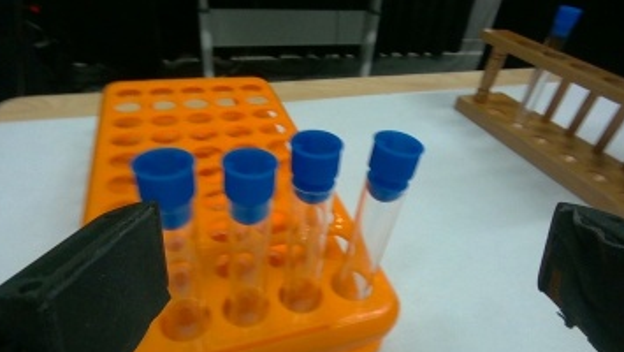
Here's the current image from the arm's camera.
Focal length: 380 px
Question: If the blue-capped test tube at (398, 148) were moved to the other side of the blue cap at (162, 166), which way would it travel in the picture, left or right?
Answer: Left

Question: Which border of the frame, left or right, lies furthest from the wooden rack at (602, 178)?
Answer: Left

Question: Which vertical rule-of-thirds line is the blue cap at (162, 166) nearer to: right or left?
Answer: Left

